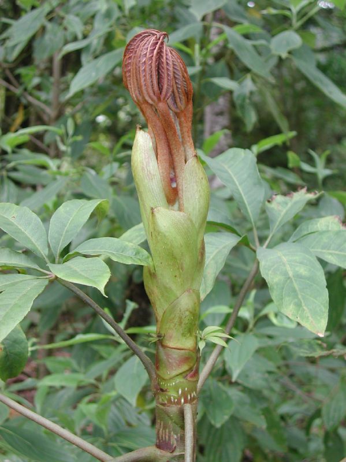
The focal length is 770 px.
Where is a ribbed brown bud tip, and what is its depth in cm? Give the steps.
Pixel: (155, 71)
Edge pixels: (133, 37), (181, 110)
Size in the image = sqrt((181 - 133)^2 + (110 - 37)^2) = 87 px
Real size ≈ 5.6 cm
Depth = focal length * real size / size in the image = 770 * 5.6 / 87 = 49.6 cm
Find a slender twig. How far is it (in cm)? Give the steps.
Pixel: (228, 327)
Edge pixels: (198, 390), (257, 261)
Size in the image = sqrt((257 - 198)^2 + (390 - 261)^2) = 142 px
Real size ≈ 11.0 cm
Depth = focal length * real size / size in the image = 770 * 11.0 / 142 = 59.6 cm
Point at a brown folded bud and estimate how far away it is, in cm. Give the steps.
Pixel: (162, 103)
Edge pixels: (147, 30), (183, 207)
Size in the image = sqrt((183 - 147)^2 + (207 - 30)^2) = 181 px
Real size ≈ 11.5 cm
Depth = focal length * real size / size in the image = 770 * 11.5 / 181 = 48.9 cm
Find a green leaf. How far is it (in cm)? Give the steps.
Pixel: (296, 284)
Edge pixels: (275, 247), (324, 331)
Size in the image = sqrt((324 - 275)^2 + (331 - 247)^2) = 97 px
Real size ≈ 7.0 cm
Depth = focal length * real size / size in the image = 770 * 7.0 / 97 = 55.6 cm
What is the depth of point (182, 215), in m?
0.48
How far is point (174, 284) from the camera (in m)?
0.49
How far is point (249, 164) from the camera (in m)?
0.73
